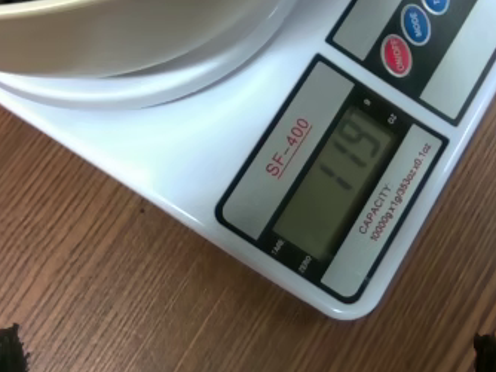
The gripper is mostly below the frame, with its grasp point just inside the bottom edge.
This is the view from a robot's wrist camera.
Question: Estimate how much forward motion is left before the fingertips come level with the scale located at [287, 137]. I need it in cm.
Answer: 8.4

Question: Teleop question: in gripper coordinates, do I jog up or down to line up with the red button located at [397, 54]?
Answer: up

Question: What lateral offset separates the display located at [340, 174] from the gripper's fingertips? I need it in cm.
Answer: right 2.7

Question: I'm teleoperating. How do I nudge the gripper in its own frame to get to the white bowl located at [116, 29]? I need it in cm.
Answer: left 2.8, then up 5.9, then forward 3.0

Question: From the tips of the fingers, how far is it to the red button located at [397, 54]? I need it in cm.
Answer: 12.2

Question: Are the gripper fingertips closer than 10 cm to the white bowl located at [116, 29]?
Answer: yes

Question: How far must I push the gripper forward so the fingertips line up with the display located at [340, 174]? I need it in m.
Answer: 0.078

